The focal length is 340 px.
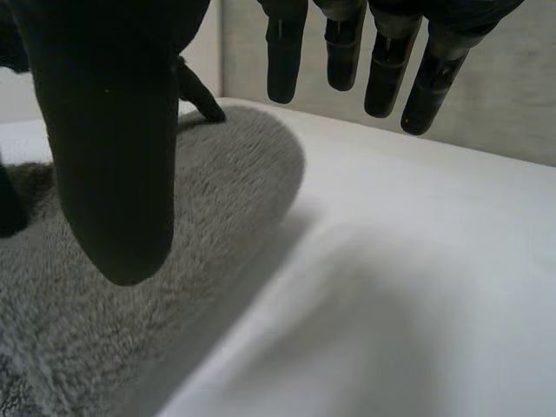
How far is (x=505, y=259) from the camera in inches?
11.70

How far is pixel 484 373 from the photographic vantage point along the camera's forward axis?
7.95 inches

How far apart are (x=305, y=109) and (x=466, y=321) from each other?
2.030 ft

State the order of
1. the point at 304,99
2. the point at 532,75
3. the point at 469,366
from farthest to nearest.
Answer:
the point at 304,99 > the point at 532,75 > the point at 469,366

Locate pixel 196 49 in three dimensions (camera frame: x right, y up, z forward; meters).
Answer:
(-0.189, 0.376, 0.823)

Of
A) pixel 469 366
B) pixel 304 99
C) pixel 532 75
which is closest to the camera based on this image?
pixel 469 366

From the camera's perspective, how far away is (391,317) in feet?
0.78

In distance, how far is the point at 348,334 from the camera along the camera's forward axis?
223 mm

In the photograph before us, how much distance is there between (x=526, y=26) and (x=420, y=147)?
0.22m

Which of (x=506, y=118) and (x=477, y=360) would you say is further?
(x=506, y=118)

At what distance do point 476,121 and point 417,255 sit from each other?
386 millimetres

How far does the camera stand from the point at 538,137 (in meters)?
0.52

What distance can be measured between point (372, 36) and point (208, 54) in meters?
0.41

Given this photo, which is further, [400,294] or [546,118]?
[546,118]

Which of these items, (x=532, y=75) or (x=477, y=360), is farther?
(x=532, y=75)

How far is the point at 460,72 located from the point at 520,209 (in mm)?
289

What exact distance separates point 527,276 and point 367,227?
5.35 inches

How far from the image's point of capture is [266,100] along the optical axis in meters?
0.84

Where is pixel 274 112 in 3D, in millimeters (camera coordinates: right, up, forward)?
(0, 209, 769)

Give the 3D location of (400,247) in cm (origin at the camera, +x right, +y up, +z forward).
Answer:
(11.4, -3.7, 30.9)

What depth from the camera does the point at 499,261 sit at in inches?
11.59

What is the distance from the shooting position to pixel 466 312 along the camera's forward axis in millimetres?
242

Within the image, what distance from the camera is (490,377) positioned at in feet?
0.66
